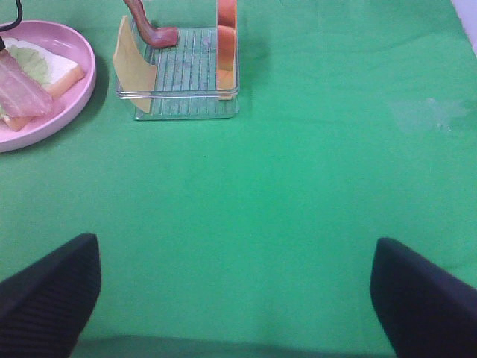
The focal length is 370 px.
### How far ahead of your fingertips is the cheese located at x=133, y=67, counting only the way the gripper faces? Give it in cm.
33.5 centimetres

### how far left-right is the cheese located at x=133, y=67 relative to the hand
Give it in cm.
Left: 11.2 centimetres

